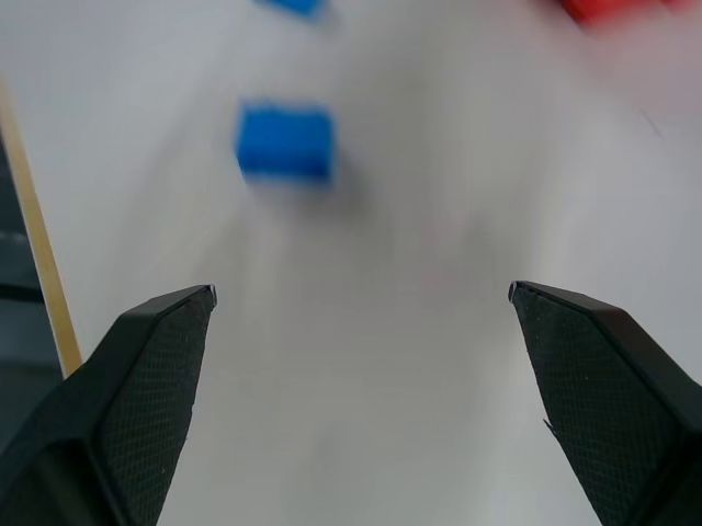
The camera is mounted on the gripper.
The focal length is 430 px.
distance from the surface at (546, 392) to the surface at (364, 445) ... 5.7 cm
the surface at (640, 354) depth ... 6.6 cm
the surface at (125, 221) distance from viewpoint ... 15.5 cm
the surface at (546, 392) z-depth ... 8.8 cm
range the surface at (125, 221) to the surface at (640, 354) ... 15.5 cm
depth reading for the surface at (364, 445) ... 12.3 cm
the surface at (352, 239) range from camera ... 15.3 cm
